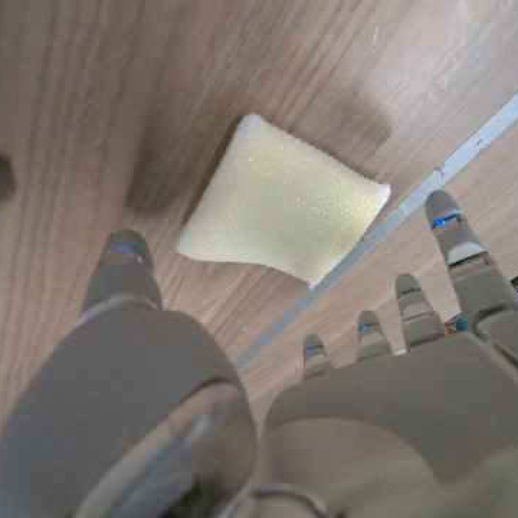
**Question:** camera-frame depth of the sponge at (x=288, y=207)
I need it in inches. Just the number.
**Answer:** 6.4

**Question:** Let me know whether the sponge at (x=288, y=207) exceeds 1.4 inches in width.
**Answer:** Yep.

